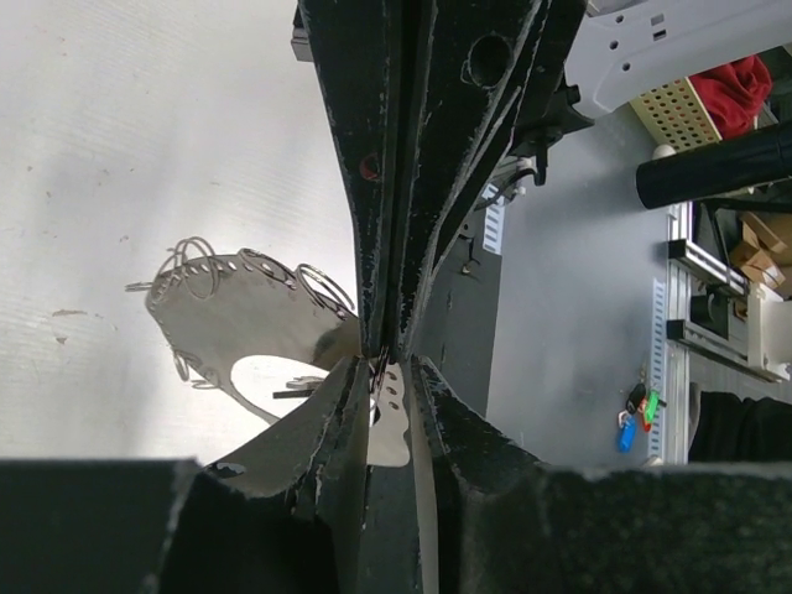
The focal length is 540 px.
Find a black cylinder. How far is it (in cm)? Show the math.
Pixel: (782, 151)
Endpoints: (725, 140), (739, 188)
Span in the image = √((739 - 725)² + (188 - 140)²) = 50 px
Actual span ≈ 6.4 cm
Depth = focal length · actual span / span in the image = 540 · 6.4 / 50 = 69.1 cm
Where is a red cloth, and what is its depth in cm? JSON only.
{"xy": [735, 86], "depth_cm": 79.4}
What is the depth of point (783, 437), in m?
0.908
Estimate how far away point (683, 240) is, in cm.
80.2
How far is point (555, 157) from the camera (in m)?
0.643
